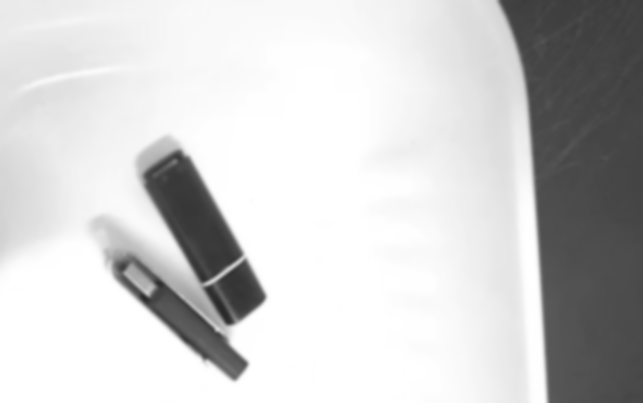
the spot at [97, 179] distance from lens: 6.3 in
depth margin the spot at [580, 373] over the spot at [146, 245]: 4.1 in
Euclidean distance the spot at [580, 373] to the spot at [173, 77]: 8.6 in
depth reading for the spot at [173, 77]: 6.7 in
